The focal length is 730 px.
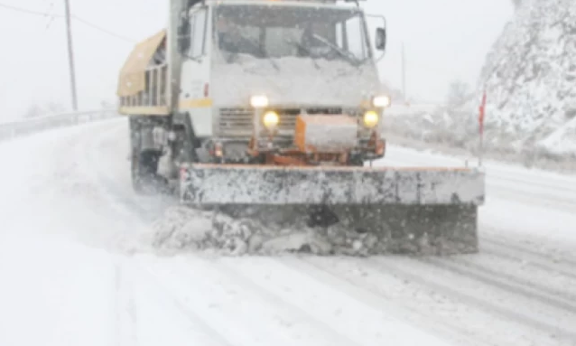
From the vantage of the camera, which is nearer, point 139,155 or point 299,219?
point 299,219

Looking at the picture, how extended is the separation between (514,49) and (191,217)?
2715cm

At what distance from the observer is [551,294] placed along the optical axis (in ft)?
16.6

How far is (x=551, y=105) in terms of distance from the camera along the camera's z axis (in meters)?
25.2

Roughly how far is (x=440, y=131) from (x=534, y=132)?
12.4 feet

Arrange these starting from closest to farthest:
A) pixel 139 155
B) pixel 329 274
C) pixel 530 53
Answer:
pixel 329 274 < pixel 139 155 < pixel 530 53

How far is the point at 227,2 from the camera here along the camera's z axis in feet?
25.7

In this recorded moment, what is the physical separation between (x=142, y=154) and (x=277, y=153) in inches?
181

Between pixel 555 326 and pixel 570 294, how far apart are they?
0.86 metres

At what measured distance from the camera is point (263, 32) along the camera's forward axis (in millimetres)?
7827

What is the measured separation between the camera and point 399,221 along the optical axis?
662 cm

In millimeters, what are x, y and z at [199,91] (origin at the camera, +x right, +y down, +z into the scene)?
(-932, -865, 7791)

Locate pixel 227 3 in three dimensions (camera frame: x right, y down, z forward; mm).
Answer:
(-651, -1819, 7804)

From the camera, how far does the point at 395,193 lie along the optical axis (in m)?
6.33

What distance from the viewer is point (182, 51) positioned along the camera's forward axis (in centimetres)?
832

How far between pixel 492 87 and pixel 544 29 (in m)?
3.26

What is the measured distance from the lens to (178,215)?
6.71 m

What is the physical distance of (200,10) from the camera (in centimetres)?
814

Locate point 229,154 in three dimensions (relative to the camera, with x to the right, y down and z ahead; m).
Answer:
(-0.57, -0.18, 7.27)

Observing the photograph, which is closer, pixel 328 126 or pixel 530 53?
pixel 328 126

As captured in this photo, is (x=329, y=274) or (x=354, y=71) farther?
(x=354, y=71)

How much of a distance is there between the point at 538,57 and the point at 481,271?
79.3 ft

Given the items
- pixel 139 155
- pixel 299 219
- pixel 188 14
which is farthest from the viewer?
pixel 139 155
